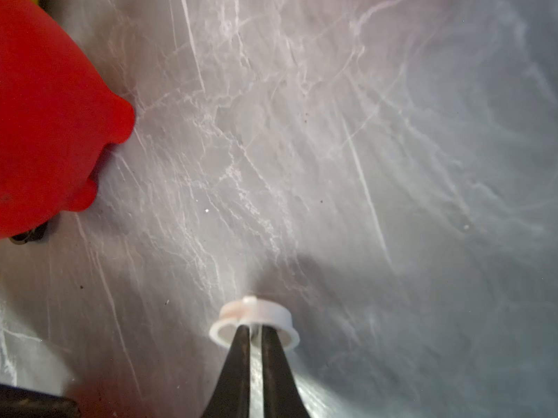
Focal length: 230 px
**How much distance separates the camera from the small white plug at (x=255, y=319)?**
The camera is 0.097 metres from the small white plug at (x=255, y=319).

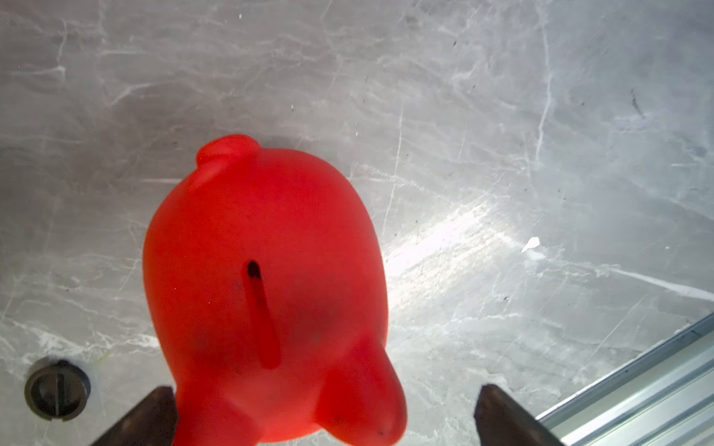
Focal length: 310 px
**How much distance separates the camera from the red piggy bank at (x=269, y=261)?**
The camera is 0.100 metres from the red piggy bank at (x=269, y=261).

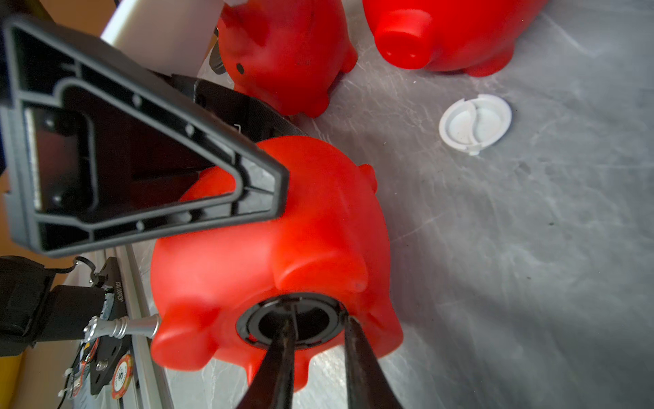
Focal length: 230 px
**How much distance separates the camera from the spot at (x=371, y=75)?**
The camera is 0.210 metres from the spot at (x=371, y=75).

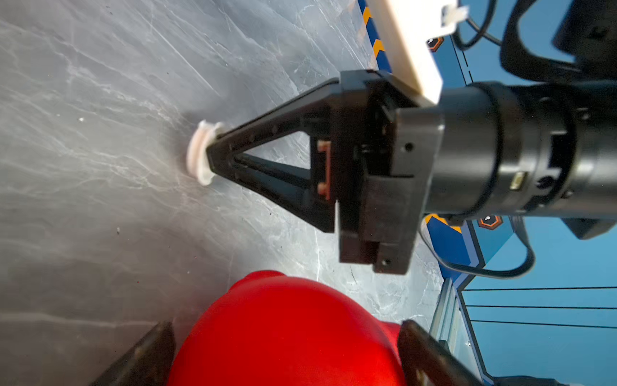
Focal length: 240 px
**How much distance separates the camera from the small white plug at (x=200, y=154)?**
The camera is 0.140 metres from the small white plug at (x=200, y=154).

